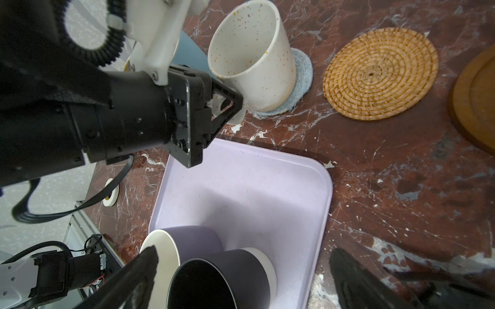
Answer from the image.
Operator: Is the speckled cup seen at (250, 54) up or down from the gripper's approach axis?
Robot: up
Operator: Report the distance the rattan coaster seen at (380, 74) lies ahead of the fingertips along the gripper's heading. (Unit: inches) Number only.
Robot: 6.1
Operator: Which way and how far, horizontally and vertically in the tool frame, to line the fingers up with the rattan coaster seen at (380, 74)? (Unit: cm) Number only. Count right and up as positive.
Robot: [16.4, 7.5]
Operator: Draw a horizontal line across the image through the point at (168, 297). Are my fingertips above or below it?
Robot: Above.
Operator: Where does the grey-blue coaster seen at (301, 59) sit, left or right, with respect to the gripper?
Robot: right
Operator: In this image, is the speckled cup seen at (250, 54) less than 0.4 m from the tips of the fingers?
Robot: Yes.
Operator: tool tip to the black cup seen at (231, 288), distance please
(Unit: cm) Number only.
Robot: 6.9
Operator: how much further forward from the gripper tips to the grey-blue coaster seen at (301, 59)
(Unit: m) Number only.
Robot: 0.225
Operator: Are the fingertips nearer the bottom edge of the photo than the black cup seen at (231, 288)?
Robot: No.
